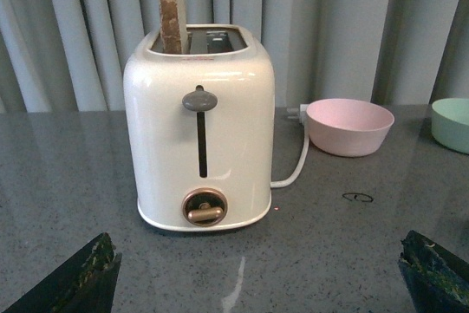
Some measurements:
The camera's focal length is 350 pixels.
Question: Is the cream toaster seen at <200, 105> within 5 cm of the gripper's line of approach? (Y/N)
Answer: Y

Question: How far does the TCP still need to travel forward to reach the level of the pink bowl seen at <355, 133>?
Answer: Looks like 31.3 cm.

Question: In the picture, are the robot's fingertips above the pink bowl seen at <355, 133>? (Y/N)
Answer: N.

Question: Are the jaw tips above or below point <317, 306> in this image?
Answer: In the image, the jaw tips are above point <317, 306>.

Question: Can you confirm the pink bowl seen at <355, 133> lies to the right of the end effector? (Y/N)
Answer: Y

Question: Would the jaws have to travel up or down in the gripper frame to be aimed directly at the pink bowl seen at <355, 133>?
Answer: Shift down.

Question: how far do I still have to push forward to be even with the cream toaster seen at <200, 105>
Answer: 13.6 cm along the approach axis.

